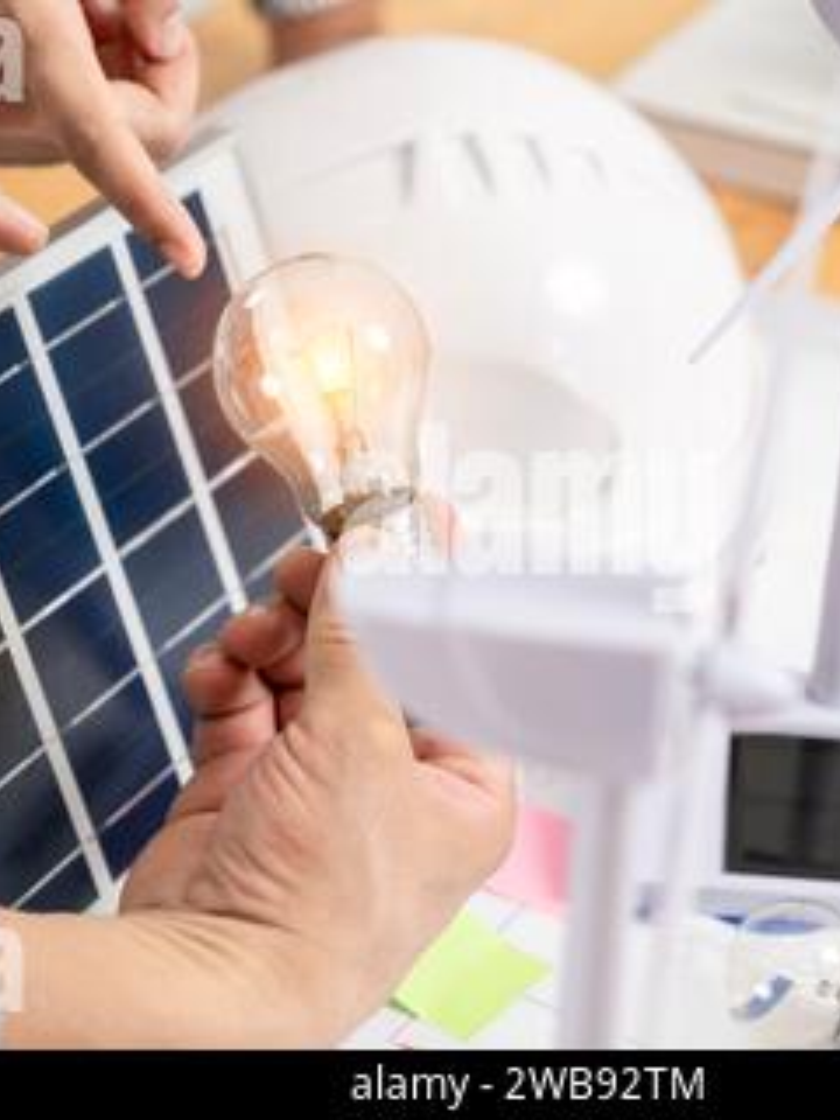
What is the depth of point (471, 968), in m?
1.111
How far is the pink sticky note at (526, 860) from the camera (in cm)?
113.4
